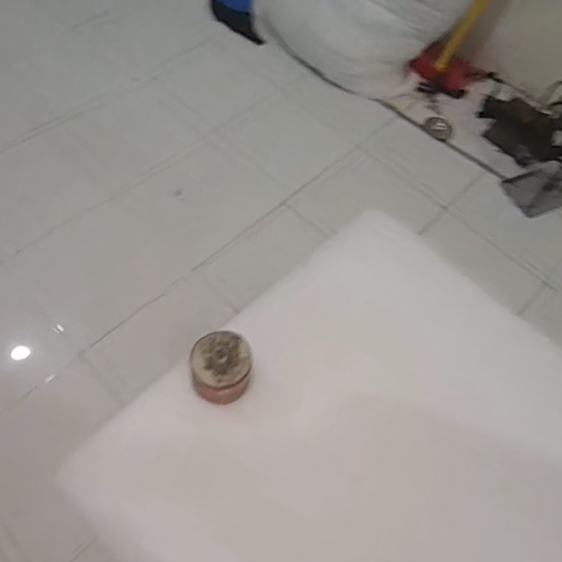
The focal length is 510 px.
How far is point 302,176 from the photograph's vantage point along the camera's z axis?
177.9cm

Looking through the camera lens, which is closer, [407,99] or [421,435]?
[421,435]

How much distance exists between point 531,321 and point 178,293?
3.536 feet

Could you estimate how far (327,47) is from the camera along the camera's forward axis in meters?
1.823

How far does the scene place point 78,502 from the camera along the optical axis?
1.226m

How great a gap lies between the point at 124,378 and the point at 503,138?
153.7cm

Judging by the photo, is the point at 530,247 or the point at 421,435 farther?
the point at 530,247

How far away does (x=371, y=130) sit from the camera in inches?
73.18

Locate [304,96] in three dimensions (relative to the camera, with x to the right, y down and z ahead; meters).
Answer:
(0.090, -0.693, 1.931)

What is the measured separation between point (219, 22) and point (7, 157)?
1033 mm

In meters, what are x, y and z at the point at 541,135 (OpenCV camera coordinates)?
(0.922, -0.514, 1.819)

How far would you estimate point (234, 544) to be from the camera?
1.223 m

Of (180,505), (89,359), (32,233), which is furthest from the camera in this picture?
(32,233)

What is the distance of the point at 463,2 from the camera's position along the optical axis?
5.498 feet

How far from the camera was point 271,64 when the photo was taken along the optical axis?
6.635ft

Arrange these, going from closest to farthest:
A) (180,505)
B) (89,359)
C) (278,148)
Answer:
1. (180,505)
2. (89,359)
3. (278,148)

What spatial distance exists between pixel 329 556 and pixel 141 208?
1.168 m

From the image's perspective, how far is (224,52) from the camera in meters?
2.045

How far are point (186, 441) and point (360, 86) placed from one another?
4.479 ft

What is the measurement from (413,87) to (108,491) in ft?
5.708

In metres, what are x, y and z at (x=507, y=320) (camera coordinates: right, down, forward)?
(0.709, 0.124, 1.611)

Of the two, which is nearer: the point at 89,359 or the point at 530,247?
the point at 89,359

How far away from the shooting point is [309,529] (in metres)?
1.268
